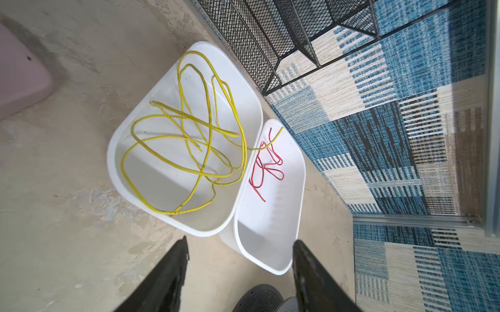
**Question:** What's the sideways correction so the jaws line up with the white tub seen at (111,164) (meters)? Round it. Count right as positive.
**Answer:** -0.11

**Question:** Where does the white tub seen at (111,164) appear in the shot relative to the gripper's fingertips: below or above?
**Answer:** above

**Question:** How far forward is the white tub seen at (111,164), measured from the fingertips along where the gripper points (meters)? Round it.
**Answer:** 0.07

